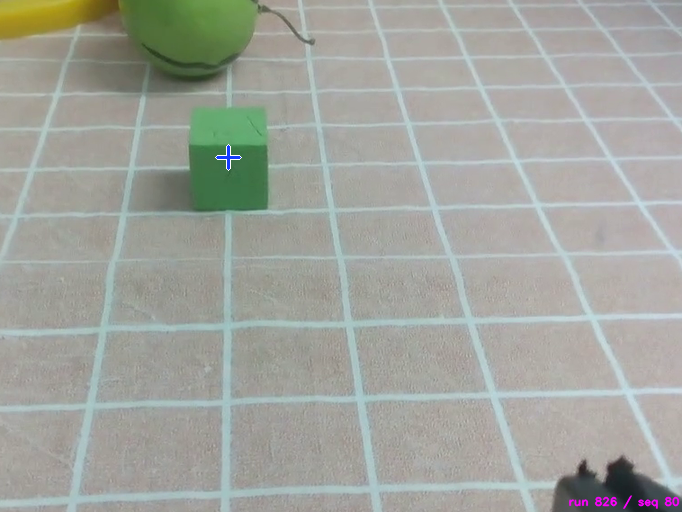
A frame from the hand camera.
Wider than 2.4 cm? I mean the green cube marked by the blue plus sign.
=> yes
